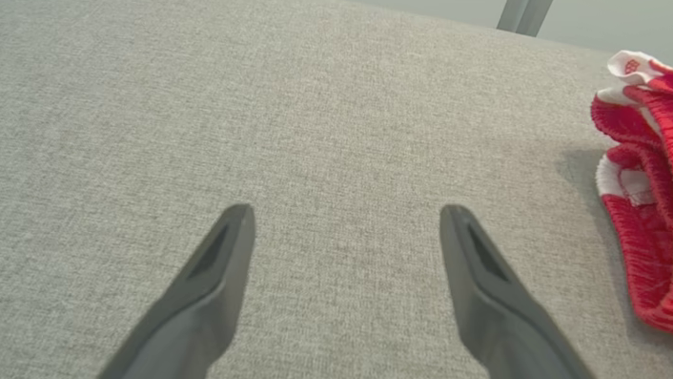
The spot at <511, 87> — depth? Roughly is fine. Write numbers in words.
=> thirty-one centimetres
distance the spot at <39, 239> and the white label at <631, 67>
Roughly is fine. Write numbers in words.
=> twenty-six centimetres
Of the two, the spot at <503, 308> and the white label at <631, 67>, which is closest to the camera?
=> the spot at <503, 308>
Can you tell how far the spot at <39, 239> is from the camera? Roughly is fine. Write numbers in words.
=> seventeen centimetres
What is the direct line distance between the spot at <503, 308> and the spot at <671, 126>? Roughly is fine. Write numbers in words.
=> sixteen centimetres
